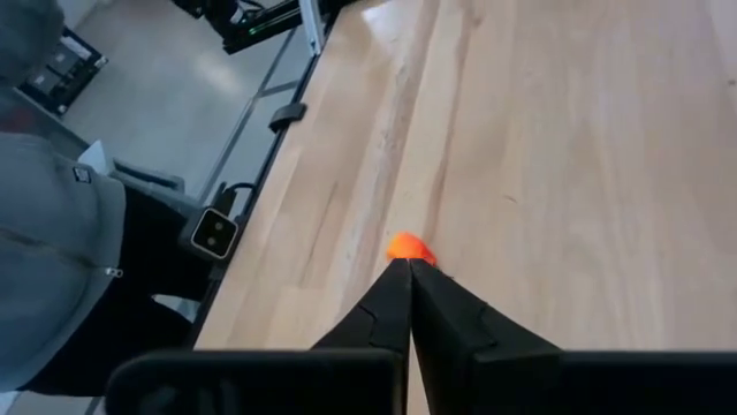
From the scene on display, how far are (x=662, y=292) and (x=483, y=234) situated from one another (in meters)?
0.108

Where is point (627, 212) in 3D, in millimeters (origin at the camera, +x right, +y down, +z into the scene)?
(159, 2, 229)

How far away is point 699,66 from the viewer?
0.255m

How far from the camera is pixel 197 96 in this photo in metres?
3.040

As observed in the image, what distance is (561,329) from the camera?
0.215 m

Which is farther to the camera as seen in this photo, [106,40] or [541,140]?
[106,40]

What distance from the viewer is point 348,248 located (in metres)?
0.328

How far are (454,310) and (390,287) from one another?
0.055 ft

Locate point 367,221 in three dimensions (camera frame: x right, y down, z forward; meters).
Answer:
(-0.002, 0.011, 0.333)

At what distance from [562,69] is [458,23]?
15.4cm

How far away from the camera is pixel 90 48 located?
399.4 centimetres

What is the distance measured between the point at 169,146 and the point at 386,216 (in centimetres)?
291.9

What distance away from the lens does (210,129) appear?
2564 millimetres

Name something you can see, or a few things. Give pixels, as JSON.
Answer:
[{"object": "grey sleeve", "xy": [52, 265]}]

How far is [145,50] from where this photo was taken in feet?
14.800

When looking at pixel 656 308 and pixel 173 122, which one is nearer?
pixel 656 308

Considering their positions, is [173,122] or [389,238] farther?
[173,122]

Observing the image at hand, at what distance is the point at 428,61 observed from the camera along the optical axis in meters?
0.410
